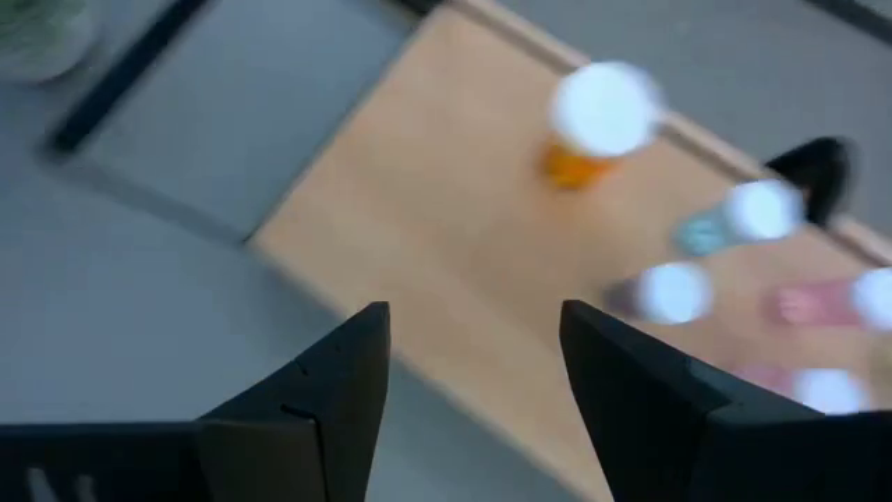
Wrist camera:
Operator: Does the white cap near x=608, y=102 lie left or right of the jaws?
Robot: right
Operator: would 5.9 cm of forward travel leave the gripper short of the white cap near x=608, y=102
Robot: yes
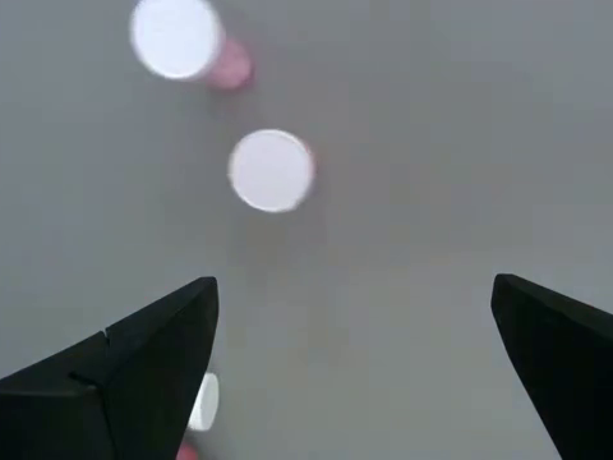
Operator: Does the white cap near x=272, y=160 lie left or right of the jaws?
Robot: left
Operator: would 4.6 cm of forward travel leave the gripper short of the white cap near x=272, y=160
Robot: no
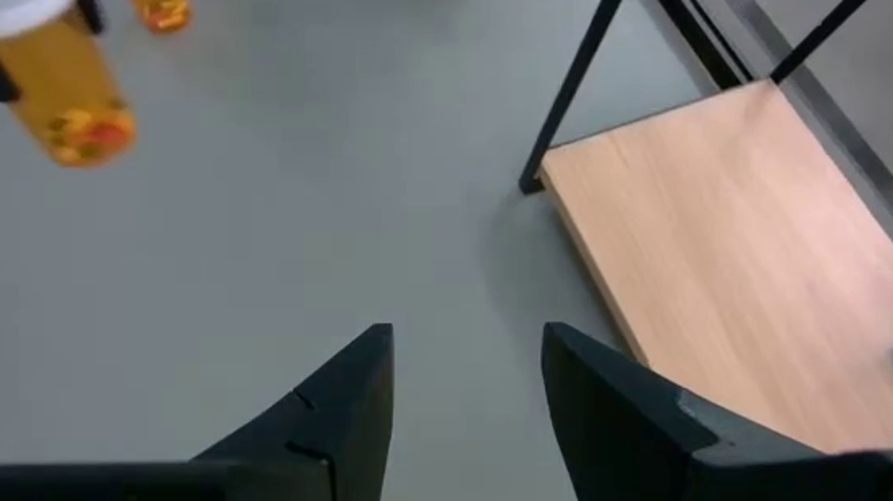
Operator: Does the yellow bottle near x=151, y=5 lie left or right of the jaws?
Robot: left
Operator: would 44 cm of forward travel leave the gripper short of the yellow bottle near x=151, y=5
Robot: no
